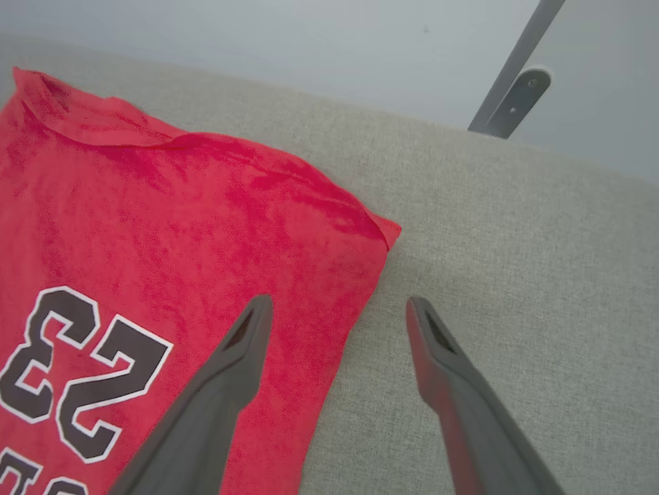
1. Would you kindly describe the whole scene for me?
A red piece of fabric, which looks like a sports jersey with dark, white-outlined characters, lies on a plain grey surface at the left. Two dark gripper fingers reach in from the bottom edge. At the top there is a pale, smooth area with a grey metal-like bar and bracket at the right.
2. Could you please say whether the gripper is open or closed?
It is open.
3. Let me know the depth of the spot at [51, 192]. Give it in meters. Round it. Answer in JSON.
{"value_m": 0.25}
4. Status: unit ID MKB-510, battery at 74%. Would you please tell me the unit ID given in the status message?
The unit ID is MKB-510.
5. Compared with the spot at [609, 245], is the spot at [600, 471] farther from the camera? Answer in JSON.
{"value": false}
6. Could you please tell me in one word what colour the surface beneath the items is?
Grey
